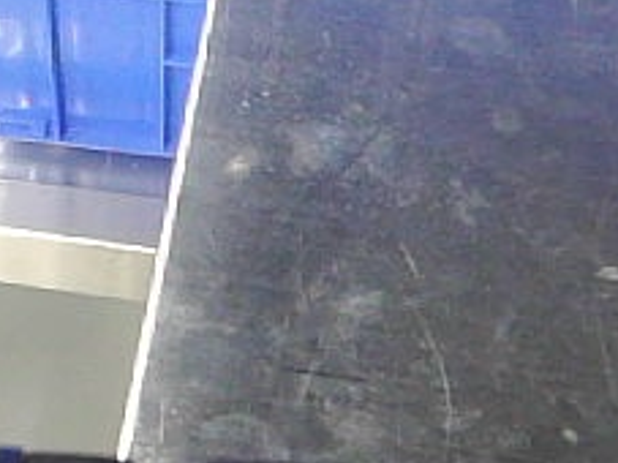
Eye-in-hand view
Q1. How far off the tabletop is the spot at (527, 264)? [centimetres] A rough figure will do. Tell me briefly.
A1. Its height is 0 cm.

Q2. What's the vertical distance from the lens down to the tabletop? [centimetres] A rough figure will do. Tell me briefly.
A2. It's 25 cm up.

